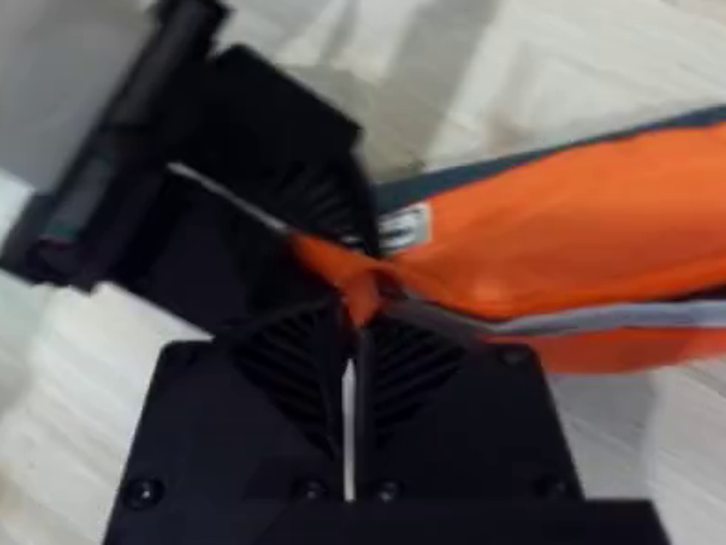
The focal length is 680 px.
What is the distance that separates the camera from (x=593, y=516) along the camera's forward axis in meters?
0.103

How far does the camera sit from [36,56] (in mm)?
149

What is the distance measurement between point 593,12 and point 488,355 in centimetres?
21.7

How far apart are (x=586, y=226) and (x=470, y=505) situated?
156 mm

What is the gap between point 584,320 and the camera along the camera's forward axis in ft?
0.753

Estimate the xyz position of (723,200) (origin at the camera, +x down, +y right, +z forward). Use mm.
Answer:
(-24, 119, 228)

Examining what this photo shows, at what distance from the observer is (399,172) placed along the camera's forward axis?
1.060ft

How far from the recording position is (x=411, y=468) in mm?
122

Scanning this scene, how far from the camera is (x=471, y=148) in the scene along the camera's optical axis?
316 millimetres

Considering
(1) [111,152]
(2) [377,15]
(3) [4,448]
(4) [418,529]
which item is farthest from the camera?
(3) [4,448]

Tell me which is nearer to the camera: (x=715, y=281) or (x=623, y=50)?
(x=715, y=281)

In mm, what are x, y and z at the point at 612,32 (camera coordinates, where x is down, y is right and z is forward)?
(-107, 111, 301)

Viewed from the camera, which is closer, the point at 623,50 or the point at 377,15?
the point at 623,50

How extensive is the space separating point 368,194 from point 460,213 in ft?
0.151

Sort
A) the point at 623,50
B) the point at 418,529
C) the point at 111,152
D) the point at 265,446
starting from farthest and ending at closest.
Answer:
1. the point at 623,50
2. the point at 111,152
3. the point at 265,446
4. the point at 418,529

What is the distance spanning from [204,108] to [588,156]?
5.77 inches

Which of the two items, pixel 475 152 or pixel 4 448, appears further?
pixel 4 448

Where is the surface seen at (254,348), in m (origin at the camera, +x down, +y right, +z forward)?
(0.017, -0.025, 0.156)

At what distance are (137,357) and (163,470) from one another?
250 millimetres

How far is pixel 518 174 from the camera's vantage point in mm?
266

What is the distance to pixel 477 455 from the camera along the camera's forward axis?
0.410 ft

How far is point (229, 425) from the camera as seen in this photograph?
0.130 meters

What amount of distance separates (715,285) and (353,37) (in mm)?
195
